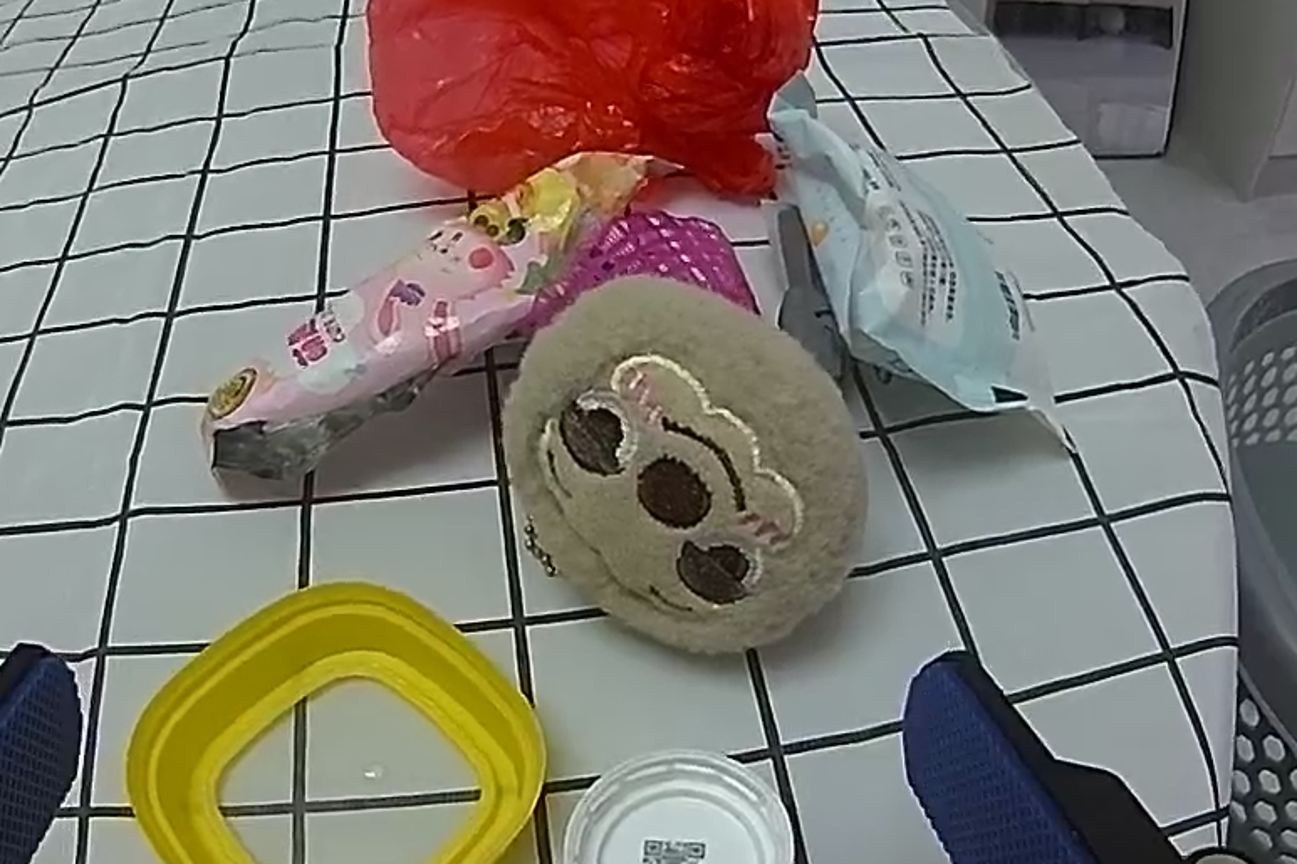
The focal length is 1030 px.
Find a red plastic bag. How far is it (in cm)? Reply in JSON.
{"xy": [536, 36], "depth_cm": 29.1}
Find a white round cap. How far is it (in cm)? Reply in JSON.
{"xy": [675, 854], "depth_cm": 17.2}
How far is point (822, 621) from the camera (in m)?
0.204
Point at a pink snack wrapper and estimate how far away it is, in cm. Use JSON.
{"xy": [479, 270], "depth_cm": 23.3}
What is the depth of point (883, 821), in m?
0.171
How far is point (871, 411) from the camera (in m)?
0.244
